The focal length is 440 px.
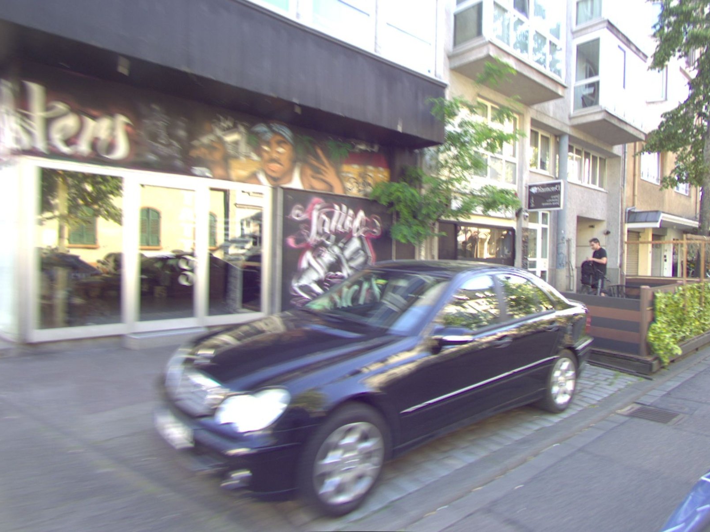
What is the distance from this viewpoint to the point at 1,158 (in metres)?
5.74

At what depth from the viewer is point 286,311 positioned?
155 inches

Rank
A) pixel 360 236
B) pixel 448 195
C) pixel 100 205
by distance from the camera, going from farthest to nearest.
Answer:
pixel 100 205 → pixel 448 195 → pixel 360 236

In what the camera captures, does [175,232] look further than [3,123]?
Yes

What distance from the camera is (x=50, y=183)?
1057 centimetres

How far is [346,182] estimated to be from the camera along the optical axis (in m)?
8.53

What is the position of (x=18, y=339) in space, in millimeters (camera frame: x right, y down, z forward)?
(-4091, 857, 5429)

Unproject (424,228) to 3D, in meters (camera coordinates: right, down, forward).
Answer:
(1.44, -0.76, 9.16)

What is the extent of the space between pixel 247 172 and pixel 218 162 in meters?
0.50

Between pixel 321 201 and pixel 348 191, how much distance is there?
2.67ft

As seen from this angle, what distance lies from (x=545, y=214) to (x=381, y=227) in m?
8.61

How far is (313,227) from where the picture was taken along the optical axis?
7893 mm

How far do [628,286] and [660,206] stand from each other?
43.7 ft

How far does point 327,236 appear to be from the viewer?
8046 millimetres

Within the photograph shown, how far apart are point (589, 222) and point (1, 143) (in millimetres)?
19279

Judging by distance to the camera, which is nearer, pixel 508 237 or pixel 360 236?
pixel 360 236

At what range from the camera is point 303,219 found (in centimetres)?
777

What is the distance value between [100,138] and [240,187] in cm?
202

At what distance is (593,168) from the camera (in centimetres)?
1699

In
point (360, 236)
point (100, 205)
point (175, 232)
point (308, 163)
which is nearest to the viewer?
point (308, 163)

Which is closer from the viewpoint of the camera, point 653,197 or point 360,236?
point 360,236

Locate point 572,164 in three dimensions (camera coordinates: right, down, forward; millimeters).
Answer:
(8030, -3617, 16098)

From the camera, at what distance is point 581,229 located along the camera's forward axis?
736 inches
